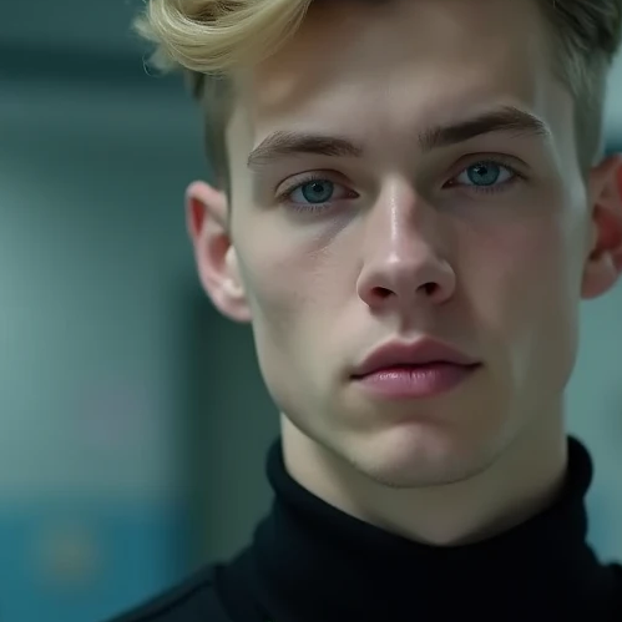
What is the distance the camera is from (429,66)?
0.79m

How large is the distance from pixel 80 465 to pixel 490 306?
3.73m

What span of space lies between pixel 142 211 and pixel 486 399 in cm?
380

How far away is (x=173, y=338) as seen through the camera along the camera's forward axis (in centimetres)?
448

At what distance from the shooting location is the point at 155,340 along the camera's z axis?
4.47 meters

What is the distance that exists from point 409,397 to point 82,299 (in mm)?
3774

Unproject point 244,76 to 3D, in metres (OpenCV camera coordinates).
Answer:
(-0.04, -0.13, 0.84)

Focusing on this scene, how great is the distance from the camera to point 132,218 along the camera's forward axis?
4515mm

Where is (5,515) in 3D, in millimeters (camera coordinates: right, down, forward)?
(-915, 616, 4363)

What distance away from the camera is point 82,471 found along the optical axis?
14.4ft

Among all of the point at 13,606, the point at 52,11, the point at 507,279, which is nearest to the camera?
the point at 507,279

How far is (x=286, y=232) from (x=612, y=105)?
1670 mm

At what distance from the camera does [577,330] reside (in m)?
0.86

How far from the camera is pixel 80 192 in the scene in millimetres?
4493

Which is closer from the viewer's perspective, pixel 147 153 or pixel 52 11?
pixel 52 11

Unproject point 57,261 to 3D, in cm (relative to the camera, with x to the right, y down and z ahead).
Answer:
(-77, -15, 447)

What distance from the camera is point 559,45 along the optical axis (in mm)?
850

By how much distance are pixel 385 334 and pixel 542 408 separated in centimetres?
13

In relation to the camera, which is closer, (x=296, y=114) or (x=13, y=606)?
(x=296, y=114)

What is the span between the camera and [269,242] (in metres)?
0.83

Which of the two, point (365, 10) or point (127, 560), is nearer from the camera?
point (365, 10)

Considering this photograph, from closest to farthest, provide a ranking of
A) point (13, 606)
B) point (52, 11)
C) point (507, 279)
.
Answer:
point (507, 279)
point (52, 11)
point (13, 606)

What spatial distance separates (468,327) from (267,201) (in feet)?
0.46
